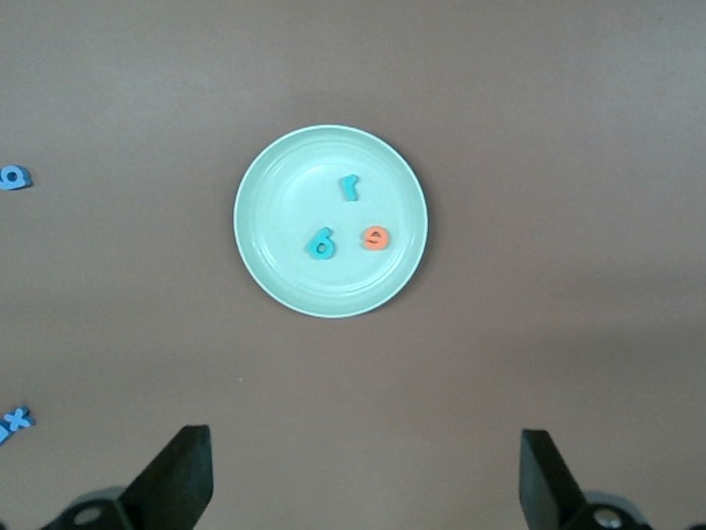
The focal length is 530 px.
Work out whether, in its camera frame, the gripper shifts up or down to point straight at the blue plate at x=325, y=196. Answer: up
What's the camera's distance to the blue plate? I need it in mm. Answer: approximately 553 mm
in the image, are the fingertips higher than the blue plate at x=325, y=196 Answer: nope
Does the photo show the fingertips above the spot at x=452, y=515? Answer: yep
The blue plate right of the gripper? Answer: nope
